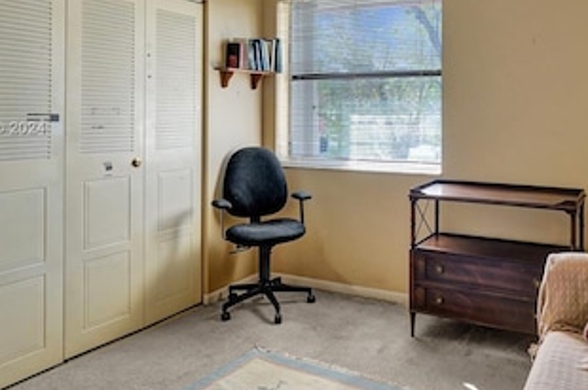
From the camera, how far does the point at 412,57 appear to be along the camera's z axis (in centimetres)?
338

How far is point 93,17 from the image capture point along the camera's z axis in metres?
3.07

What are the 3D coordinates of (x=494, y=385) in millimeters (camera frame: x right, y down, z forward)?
(990, 928, 2496)

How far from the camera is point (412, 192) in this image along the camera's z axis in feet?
9.92

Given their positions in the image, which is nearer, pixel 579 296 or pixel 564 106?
pixel 579 296

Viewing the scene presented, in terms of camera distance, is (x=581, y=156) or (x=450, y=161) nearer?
(x=581, y=156)

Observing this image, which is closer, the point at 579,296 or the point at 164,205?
the point at 579,296

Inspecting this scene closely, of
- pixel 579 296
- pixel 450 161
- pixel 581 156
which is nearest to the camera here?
pixel 579 296

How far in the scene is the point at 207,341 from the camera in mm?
3296

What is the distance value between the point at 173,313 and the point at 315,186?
1247 millimetres

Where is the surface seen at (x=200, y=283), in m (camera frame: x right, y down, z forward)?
(-0.59, 0.58, 3.92)

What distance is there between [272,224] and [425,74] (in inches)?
57.7

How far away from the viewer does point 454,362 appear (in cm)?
275

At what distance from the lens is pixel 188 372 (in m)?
2.94

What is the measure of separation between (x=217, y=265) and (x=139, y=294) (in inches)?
24.6

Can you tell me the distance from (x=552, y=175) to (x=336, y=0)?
6.55 ft

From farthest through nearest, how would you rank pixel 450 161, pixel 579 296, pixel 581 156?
pixel 450 161 > pixel 581 156 > pixel 579 296

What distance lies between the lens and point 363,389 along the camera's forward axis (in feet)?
8.49

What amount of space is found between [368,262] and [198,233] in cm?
120

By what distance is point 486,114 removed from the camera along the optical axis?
308cm

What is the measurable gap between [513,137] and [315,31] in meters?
1.72

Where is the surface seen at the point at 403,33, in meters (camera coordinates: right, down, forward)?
(0.76, -1.13, 3.41)

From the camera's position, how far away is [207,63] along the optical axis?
146 inches
